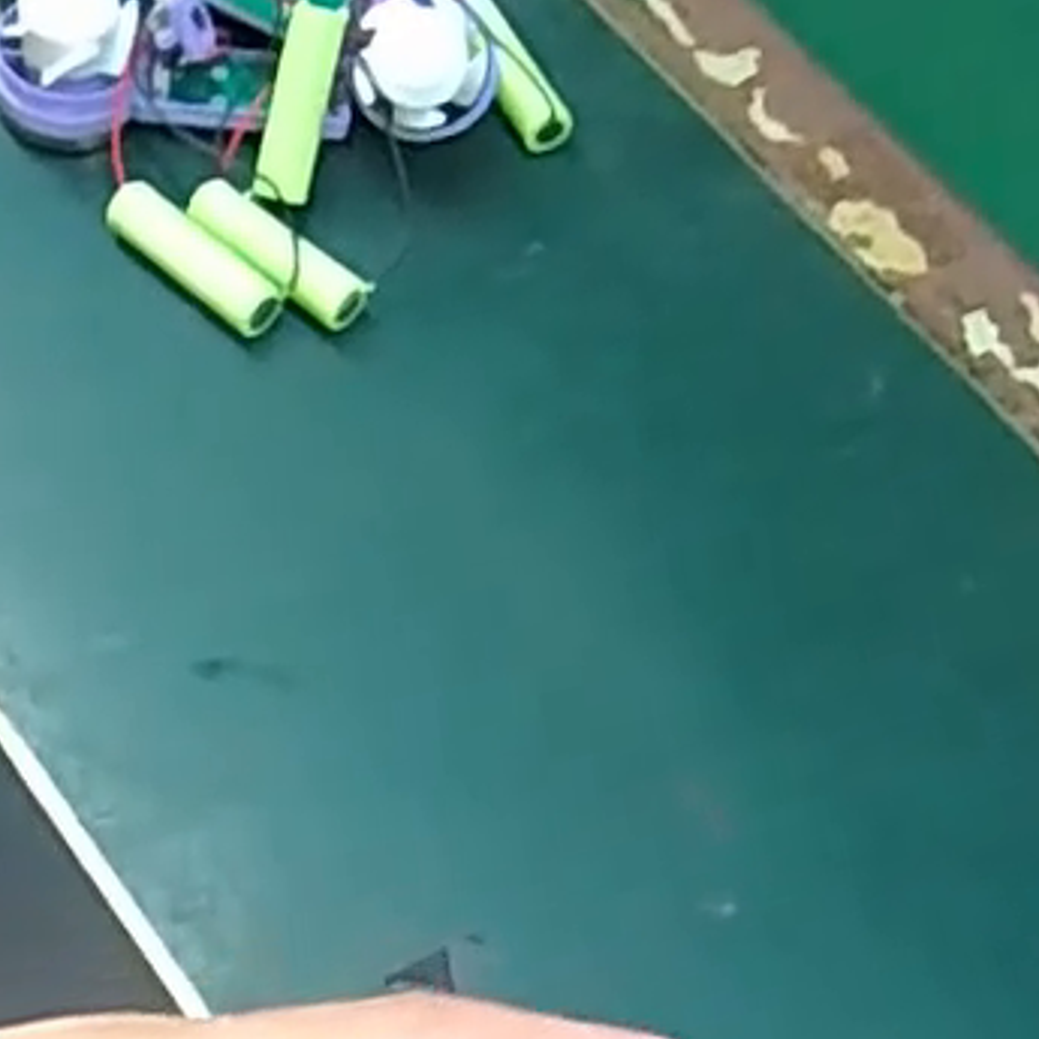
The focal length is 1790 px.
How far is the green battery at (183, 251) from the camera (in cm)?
44.9
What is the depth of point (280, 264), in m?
0.444
